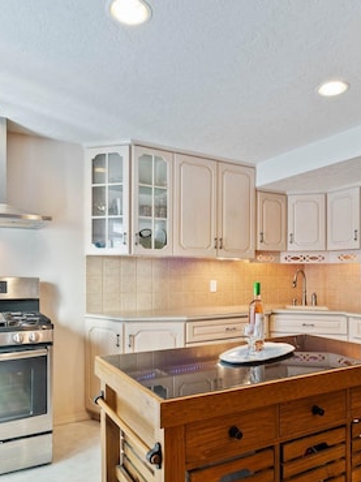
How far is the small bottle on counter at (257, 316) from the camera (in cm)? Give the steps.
Edge pixels: (256, 281), (256, 352)
Actual span ≈ 31.4 cm
Span in pixels = 352 − 281 = 71 px
Focal length ≈ 390 px
Depth = focal length × actual span / span in pixels = 390 × 31.4 / 71 = 172.5 cm
